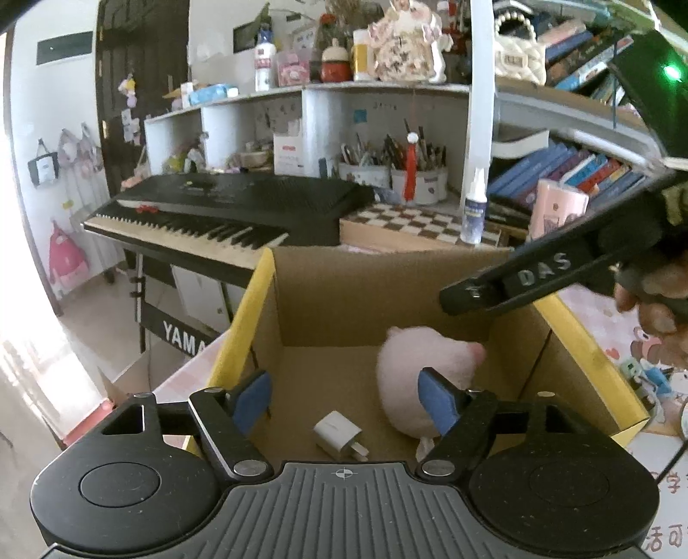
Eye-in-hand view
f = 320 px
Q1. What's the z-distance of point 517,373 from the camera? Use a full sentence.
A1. Measured from the camera, point 517,373 is 26.1 centimeters away.

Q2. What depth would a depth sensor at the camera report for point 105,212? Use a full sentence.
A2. Point 105,212 sits 80.8 centimeters from the camera.

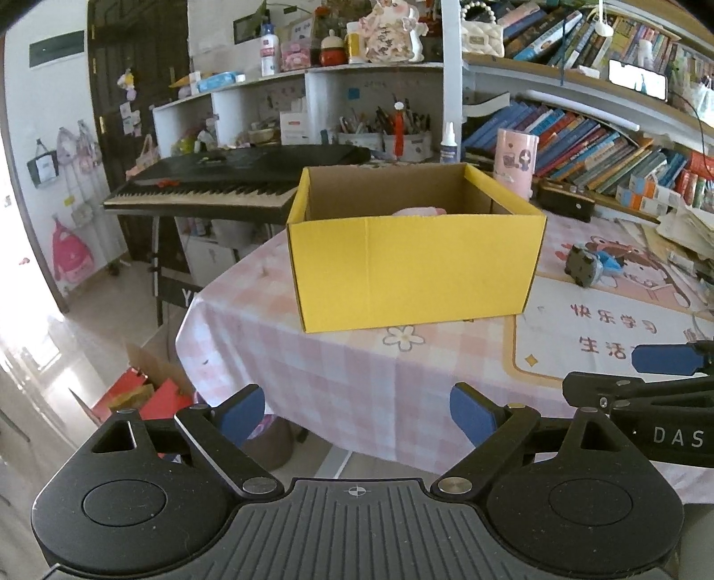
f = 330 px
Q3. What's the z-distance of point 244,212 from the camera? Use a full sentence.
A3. Measured from the camera, point 244,212 is 65.3 centimeters away.

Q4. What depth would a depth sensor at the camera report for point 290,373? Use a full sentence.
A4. Point 290,373 sits 37.4 centimeters from the camera.

